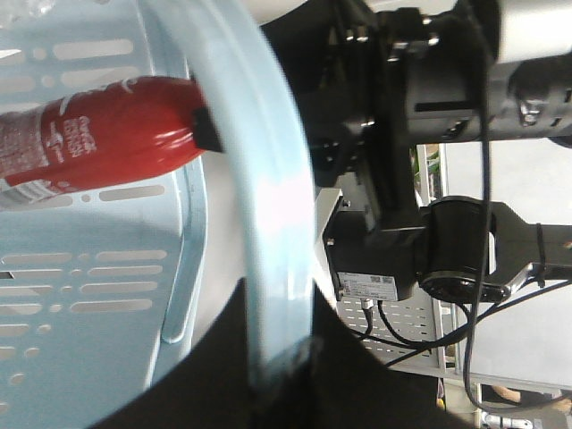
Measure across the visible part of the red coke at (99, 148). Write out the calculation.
Physical span ≈ 4.3 cm
Edges: (87, 91), (108, 187)
Apparent span = √((108 - 87)² + (187 - 91)²) = 98 px
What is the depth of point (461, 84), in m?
0.205
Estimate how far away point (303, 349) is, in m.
0.081
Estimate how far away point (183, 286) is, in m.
0.255
